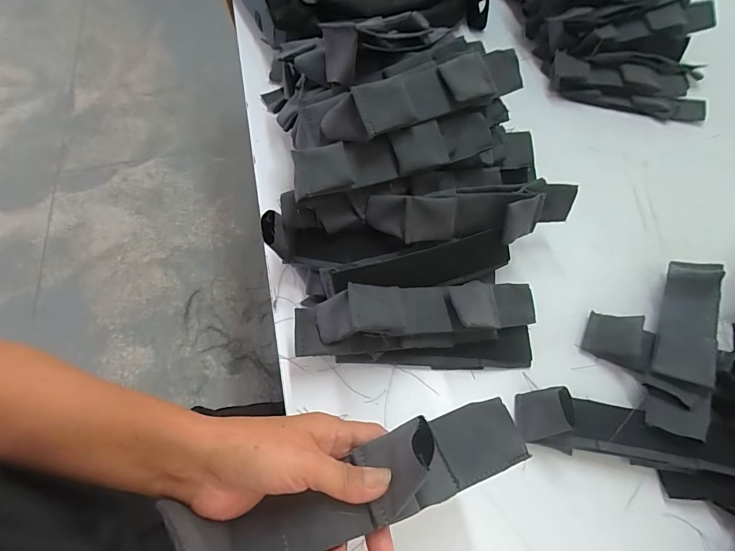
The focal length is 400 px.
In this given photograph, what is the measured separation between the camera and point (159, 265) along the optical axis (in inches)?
55.53

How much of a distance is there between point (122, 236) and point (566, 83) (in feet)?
4.969

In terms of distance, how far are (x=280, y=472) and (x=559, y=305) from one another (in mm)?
346

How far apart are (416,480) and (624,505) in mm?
258

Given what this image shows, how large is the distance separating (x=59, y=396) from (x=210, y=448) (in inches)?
4.05

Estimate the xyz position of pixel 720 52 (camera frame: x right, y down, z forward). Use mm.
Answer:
(575, -363, 647)

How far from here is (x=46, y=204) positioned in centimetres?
165.3

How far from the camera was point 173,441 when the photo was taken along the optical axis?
0.213m

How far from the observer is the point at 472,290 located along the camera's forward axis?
15.08 inches

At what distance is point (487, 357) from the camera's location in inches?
15.70

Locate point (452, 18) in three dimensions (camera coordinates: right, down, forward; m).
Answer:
(0.141, -0.429, 0.661)

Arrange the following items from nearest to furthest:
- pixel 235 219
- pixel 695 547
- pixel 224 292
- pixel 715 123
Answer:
pixel 695 547, pixel 715 123, pixel 224 292, pixel 235 219

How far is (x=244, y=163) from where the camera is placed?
1631 millimetres

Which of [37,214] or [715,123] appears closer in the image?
[715,123]

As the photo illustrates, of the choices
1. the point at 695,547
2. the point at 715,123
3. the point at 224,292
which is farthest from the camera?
the point at 224,292

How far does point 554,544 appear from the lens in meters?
0.340

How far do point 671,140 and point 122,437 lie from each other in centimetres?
73.6

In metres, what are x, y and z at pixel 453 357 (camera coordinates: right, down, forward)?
(0.086, 0.082, 0.397)

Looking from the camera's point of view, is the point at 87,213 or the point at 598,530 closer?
the point at 598,530

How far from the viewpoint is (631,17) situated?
0.587 metres

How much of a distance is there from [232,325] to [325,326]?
986 mm

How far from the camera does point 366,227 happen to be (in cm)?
40.8

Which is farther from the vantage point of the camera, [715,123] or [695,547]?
[715,123]
